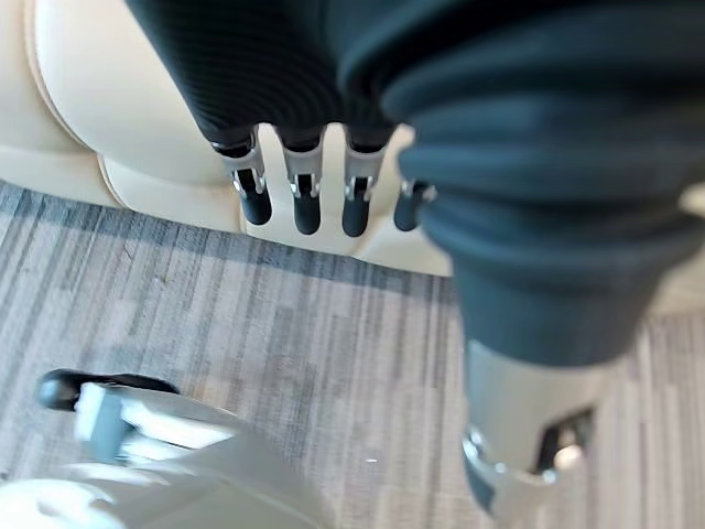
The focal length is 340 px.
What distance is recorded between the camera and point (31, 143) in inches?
16.27

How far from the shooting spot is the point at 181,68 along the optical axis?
0.073m

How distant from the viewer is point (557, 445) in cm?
6.6

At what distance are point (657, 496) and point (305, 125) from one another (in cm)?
102.9

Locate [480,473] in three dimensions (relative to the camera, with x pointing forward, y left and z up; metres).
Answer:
(0.081, -0.028, -0.044)

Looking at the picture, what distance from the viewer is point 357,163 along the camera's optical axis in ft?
0.475

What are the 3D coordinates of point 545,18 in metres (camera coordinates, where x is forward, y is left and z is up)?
(0.043, -0.023, 0.033)

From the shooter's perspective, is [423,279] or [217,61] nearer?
[217,61]

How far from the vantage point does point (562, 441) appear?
65 mm

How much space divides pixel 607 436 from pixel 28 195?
47.46 inches

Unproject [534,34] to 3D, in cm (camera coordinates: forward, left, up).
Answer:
(4.4, -2.2, 3.2)

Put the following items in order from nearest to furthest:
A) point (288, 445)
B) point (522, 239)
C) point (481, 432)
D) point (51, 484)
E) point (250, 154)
point (522, 239), point (481, 432), point (250, 154), point (51, 484), point (288, 445)

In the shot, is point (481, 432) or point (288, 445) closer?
point (481, 432)

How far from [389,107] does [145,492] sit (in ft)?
0.783

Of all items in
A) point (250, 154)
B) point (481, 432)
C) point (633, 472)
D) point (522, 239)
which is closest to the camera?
point (522, 239)

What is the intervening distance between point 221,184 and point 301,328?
300 millimetres

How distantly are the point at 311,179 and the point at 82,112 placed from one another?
1.041 ft

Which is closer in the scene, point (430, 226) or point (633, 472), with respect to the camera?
point (430, 226)

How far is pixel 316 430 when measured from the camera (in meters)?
0.610

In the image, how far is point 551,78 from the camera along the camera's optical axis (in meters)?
0.044

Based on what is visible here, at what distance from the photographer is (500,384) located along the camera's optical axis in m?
0.066

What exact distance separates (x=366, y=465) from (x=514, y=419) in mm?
621

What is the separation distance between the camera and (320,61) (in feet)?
0.223
